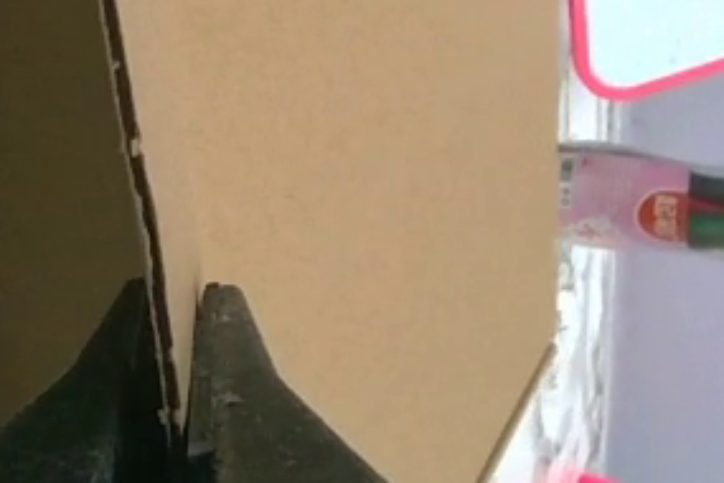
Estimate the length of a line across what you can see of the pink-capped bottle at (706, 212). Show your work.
Real span ~ 3.6 cm
Endpoints: (701, 252), (713, 169)
Span in the image = sqrt((713 - 701)**2 + (252 - 169)**2) = 84 px
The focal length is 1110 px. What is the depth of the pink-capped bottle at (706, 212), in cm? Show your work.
Depth = focal length * real span / span in the image = 1110 * 3.6 / 84 = 47.6 cm
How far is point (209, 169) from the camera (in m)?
0.182
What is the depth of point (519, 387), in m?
0.316
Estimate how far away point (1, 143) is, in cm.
16.3
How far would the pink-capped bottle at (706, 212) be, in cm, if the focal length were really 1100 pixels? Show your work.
Depth = focal length * real span / span in the image = 1100 * 3.6 / 84 = 47.1 cm
